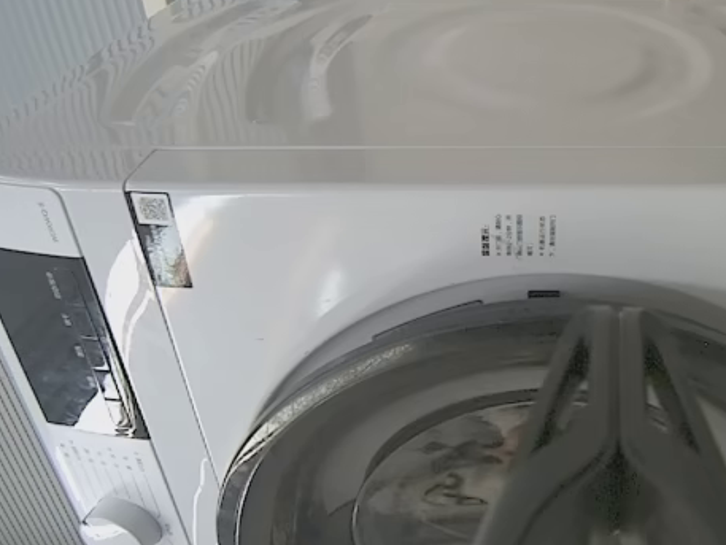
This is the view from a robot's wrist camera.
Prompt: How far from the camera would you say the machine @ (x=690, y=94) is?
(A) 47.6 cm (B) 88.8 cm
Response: A

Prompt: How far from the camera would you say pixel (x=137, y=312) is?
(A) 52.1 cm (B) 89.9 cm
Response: A

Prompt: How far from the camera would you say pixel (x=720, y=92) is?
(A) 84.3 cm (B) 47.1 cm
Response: B

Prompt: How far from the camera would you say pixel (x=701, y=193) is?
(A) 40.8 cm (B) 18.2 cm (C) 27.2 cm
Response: A

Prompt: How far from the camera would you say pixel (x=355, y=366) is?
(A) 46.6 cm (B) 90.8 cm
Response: A

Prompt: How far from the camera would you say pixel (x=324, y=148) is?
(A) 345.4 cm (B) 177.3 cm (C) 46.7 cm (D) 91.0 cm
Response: C

